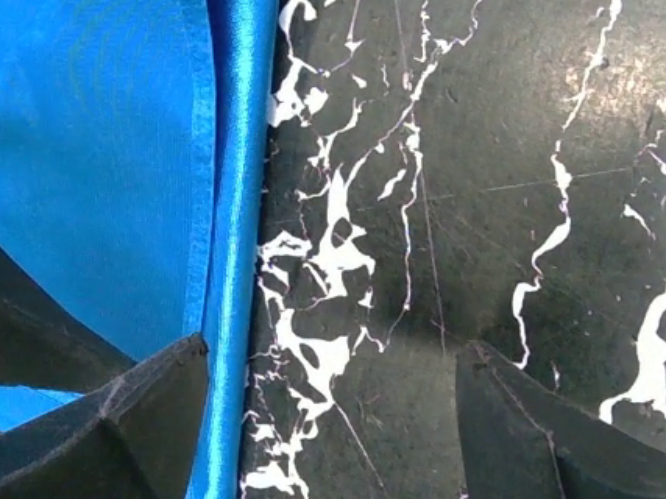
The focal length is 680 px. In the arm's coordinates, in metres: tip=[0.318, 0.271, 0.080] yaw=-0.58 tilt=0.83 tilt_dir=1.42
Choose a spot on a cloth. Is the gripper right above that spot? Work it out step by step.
Cloth: pixel (69, 30)
Going straight down, the gripper lands at: (419, 306)
Error right in the image ~ -0.125 m
Error up in the image ~ 0.091 m
Image right, in the arm's axes = (cos(yaw), sin(yaw)) = (cos(-0.58), sin(-0.58)) = (0.836, -0.548)
Image up, in the arm's axes = (-sin(yaw), cos(yaw)) = (0.548, 0.836)
Move = error right * image right + error up * image up = -0.125 * (0.836, -0.548) + 0.091 * (0.548, 0.836) = (-0.055, 0.145) m
Target = tip + move = (0.318, 0.271) + (-0.055, 0.145) = (0.263, 0.416) m
Length of the move = sqrt((-0.055)**2 + 0.145**2) = 0.155 m
Lined up (within 0.02 m)? 0.155 >= 0.02, so no
